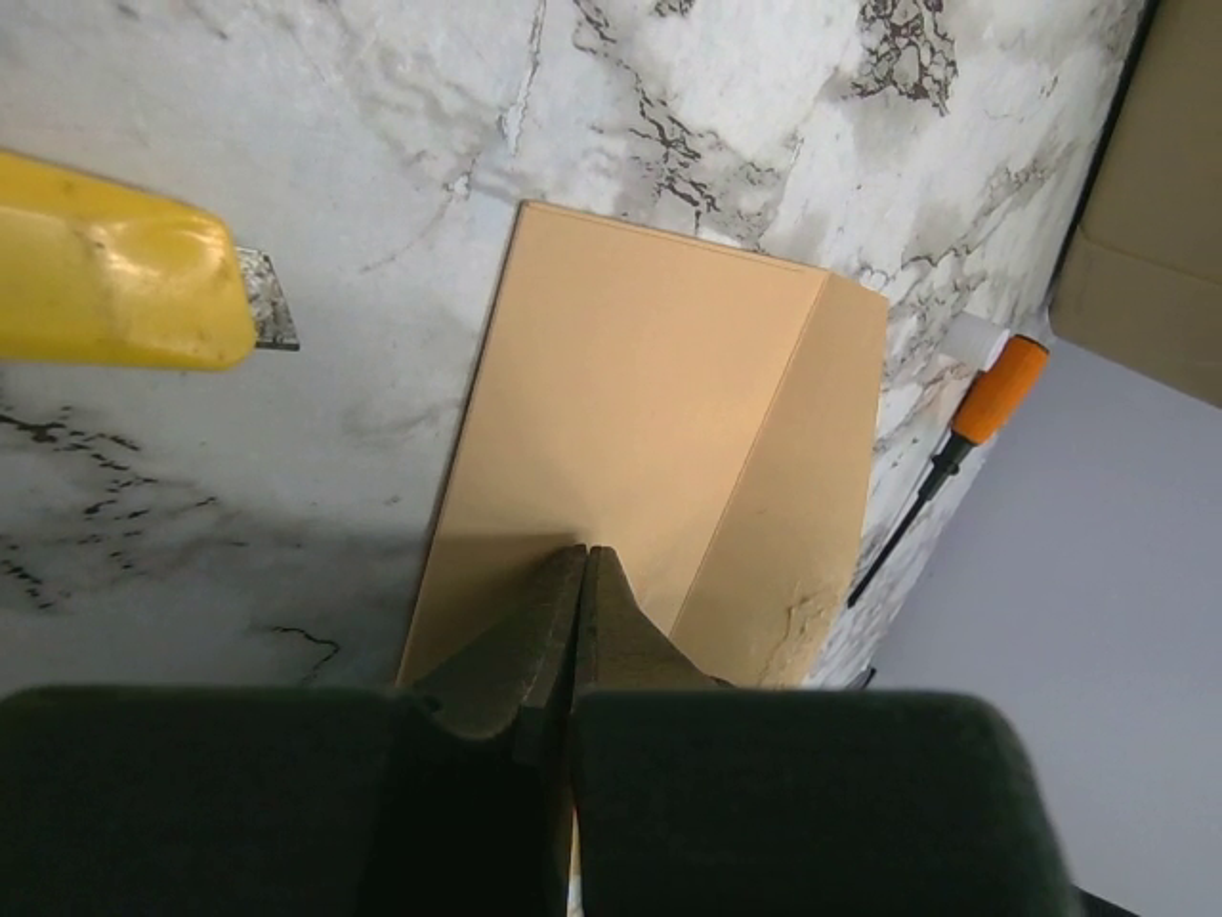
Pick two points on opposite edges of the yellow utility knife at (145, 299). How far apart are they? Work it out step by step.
Actual size ≈ 1.3 cm
Edges: (142, 366), (151, 194)
Size in the image = √((151 − 142)² + (366 − 194)²) = 172 px
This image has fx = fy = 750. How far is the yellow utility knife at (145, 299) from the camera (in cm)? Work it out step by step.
Distance from the camera = focal length × actual size / size in the image = 750 × 1.3 / 172 = 5.7 cm
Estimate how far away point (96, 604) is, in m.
0.077
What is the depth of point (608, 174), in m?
0.106
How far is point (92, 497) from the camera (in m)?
0.072
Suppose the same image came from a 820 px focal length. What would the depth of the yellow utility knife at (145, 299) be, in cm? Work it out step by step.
Distance from the camera = focal length × actual size / size in the image = 820 × 1.3 / 172 = 6.2 cm
